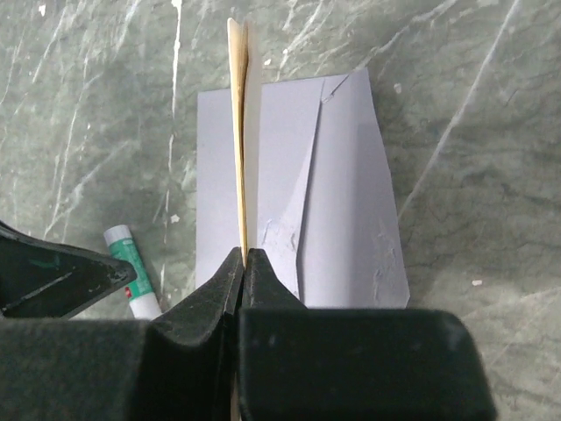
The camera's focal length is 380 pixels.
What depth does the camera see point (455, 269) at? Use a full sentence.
The camera sees point (455, 269) at a depth of 0.197 meters.
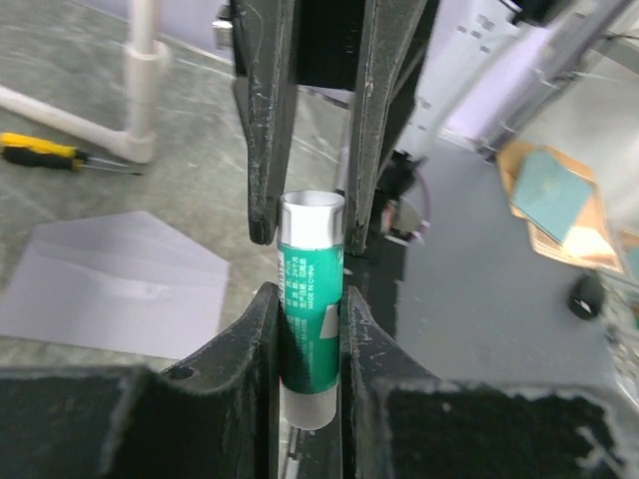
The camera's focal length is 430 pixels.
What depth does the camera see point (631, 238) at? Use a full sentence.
The camera sees point (631, 238) at a depth of 1.288 meters.
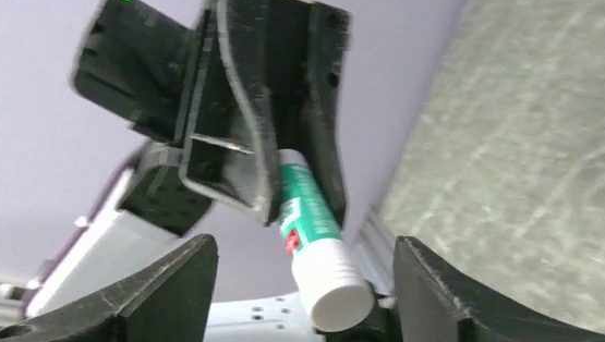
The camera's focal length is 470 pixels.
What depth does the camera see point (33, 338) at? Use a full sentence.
The camera sees point (33, 338) at a depth of 0.070 meters.
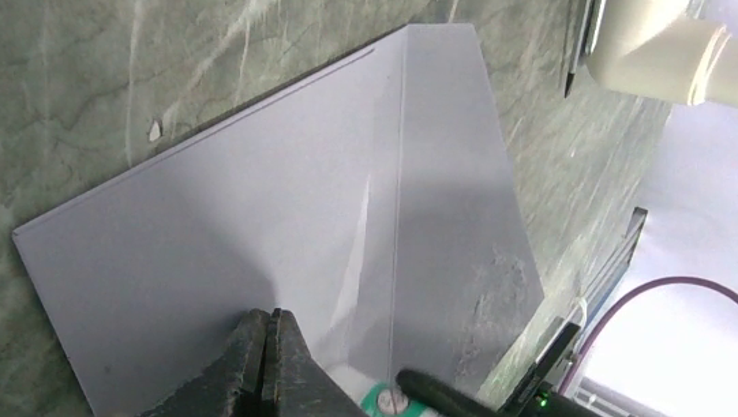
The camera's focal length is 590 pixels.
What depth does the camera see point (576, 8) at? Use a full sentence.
The camera sees point (576, 8) at a depth of 0.260 meters.
